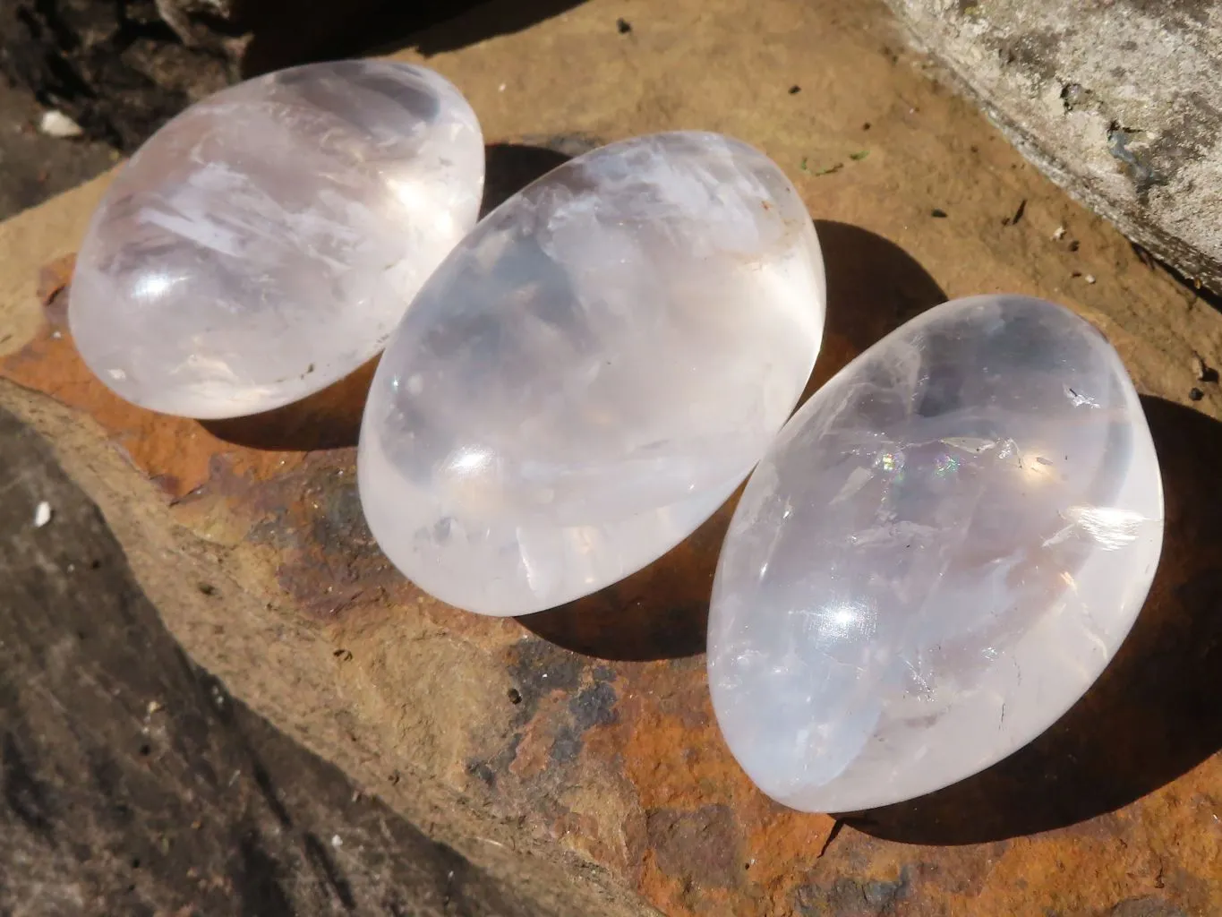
Query: How long is the polished quartz palm stone at (933, 556) in reality?
Result: Physically, the polished quartz palm stone at (933, 556) is about 2.4 inches in length.
Query: What is the depth value of the polished quartz palm stone at (933, 556)?
Result: From the lens, the polished quartz palm stone at (933, 556) is about 5.9 inches away.
Query: I'm about to grab the polished quartz palm stone at (933, 556). How wide is it?
Result: Width-wise, the polished quartz palm stone at (933, 556) comes in at 1.7 inches.
